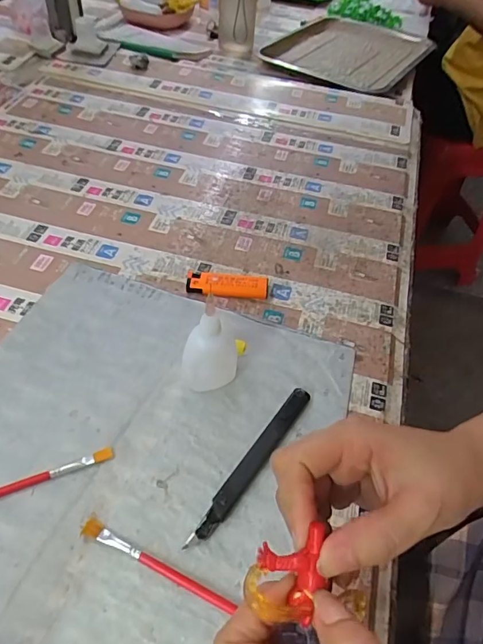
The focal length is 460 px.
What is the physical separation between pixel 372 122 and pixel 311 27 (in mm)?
411

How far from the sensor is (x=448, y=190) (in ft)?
4.911

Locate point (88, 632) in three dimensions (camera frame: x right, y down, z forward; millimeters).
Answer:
(-91, 185, 272)

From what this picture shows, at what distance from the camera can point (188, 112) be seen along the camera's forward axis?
0.667m

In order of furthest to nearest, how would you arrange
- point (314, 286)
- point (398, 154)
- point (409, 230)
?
point (398, 154) > point (409, 230) > point (314, 286)

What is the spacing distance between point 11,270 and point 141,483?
0.267 m

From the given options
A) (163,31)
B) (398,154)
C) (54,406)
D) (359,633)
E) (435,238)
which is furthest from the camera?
(435,238)

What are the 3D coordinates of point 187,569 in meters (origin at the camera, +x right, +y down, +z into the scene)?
(-0.035, 0.160, 0.296)

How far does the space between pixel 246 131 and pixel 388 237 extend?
268mm

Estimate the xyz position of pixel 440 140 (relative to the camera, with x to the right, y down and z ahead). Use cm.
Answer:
(49.5, -45.1, 113.9)

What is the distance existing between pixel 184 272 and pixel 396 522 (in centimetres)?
33.4

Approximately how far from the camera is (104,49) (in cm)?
76.1

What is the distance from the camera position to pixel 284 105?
0.697 meters

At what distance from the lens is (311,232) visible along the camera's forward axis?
52.2 centimetres

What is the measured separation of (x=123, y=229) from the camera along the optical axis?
51.1cm

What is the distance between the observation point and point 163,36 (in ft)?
2.855

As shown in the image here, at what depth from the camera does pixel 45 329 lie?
0.418 m

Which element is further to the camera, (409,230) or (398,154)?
(398,154)

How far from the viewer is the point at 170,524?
0.313 metres

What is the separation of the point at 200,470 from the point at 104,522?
74 millimetres

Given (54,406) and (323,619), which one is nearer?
(323,619)

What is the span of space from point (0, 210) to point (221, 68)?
465 mm

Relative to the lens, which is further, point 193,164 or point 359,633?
point 193,164
